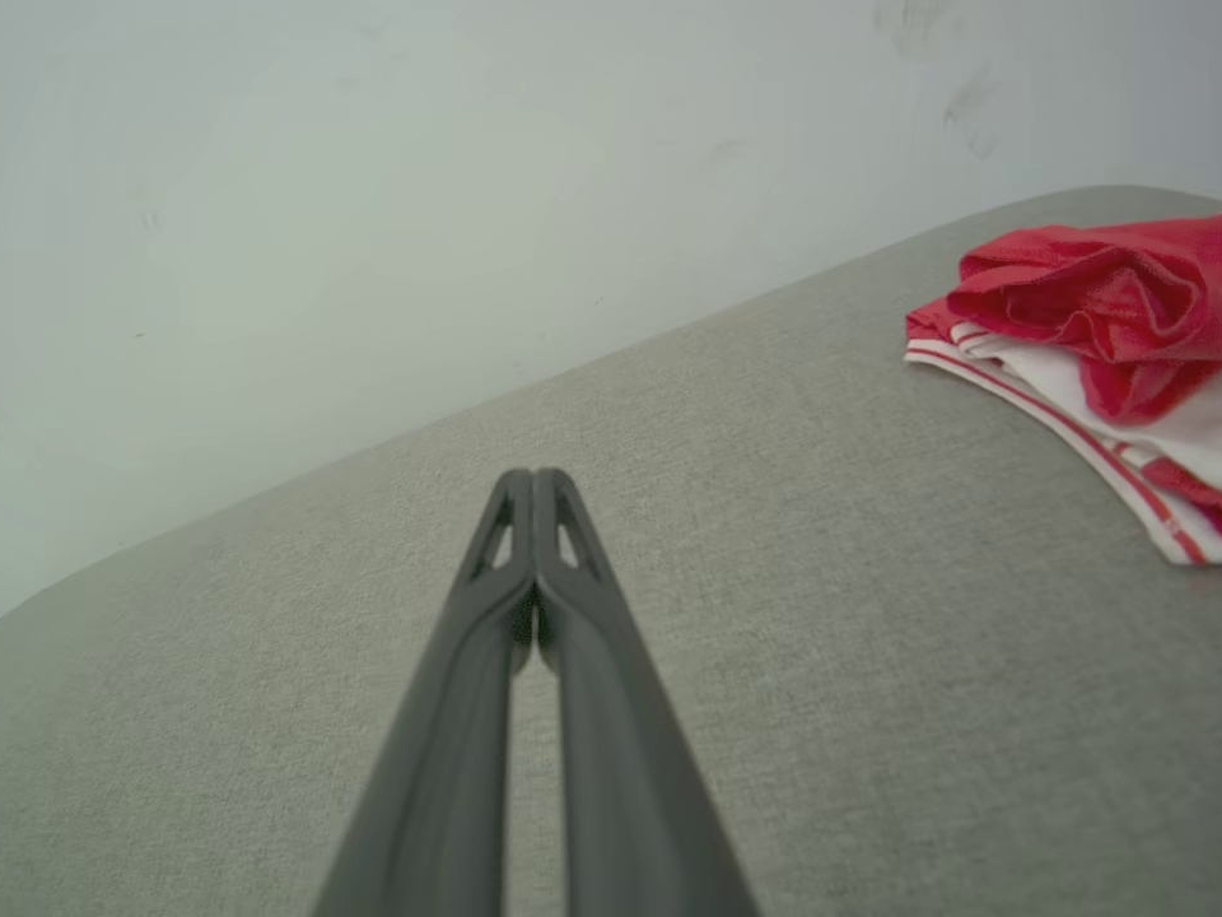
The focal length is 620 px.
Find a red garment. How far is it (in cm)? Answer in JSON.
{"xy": [1164, 297], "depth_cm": 18.2}
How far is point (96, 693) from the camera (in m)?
0.381
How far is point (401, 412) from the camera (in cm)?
73.7
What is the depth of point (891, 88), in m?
0.531
